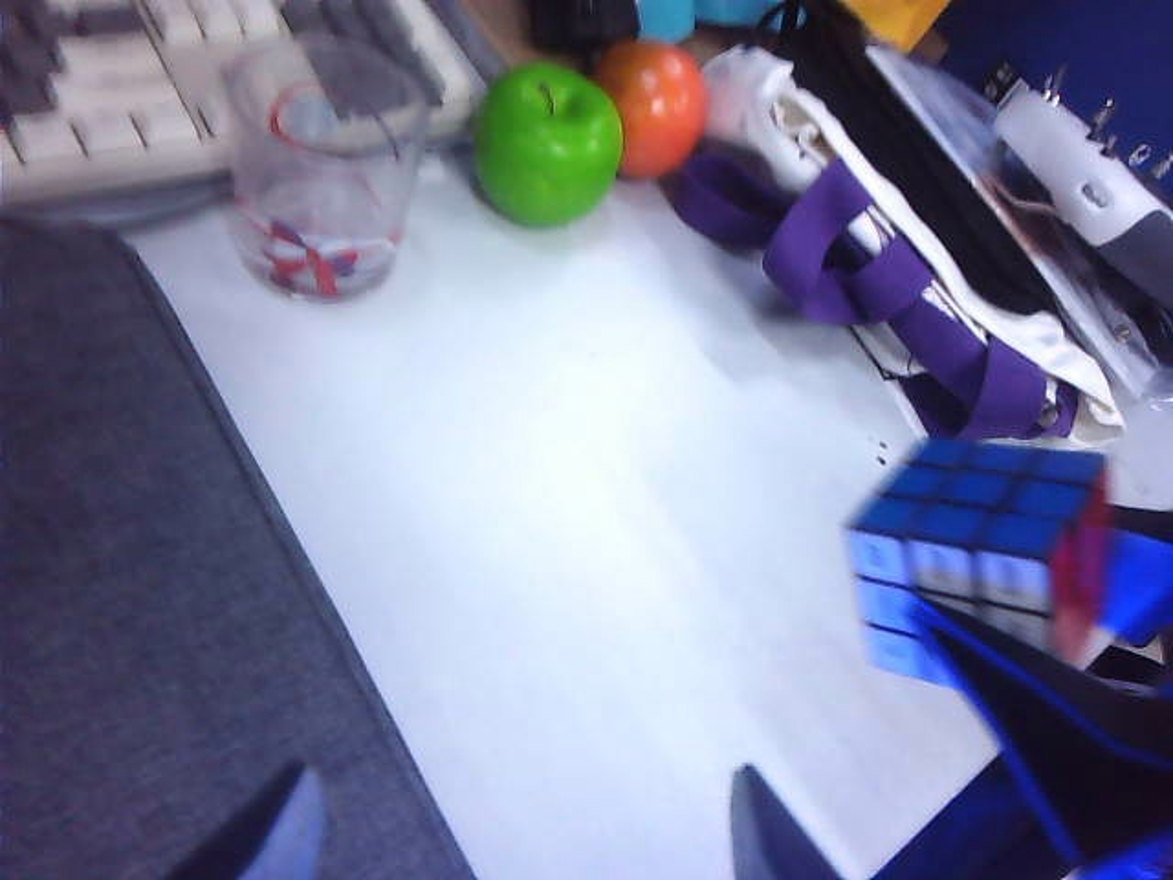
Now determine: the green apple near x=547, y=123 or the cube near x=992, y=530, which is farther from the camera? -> The green apple
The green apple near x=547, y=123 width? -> 0.077 m
